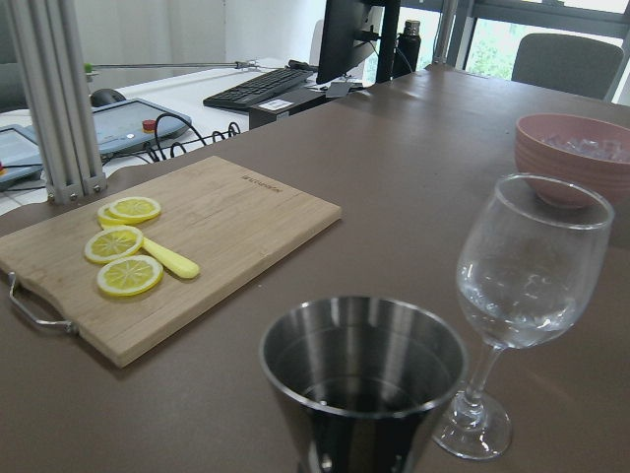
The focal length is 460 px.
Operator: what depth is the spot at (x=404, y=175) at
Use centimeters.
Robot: I'd estimate 73.1 centimeters.
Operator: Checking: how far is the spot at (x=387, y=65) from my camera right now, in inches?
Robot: That's 48.4 inches.
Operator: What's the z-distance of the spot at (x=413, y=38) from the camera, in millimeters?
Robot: 1375 millimeters, roughly.
